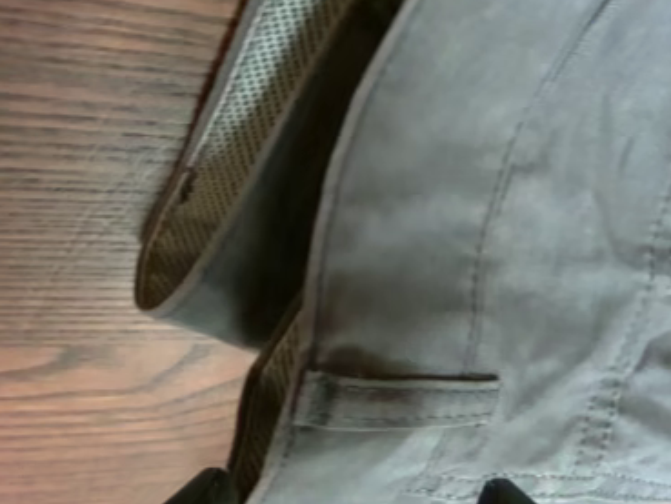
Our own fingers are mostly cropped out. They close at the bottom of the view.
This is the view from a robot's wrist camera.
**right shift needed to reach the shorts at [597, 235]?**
Yes.

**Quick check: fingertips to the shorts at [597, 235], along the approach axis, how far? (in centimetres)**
7.2 cm.

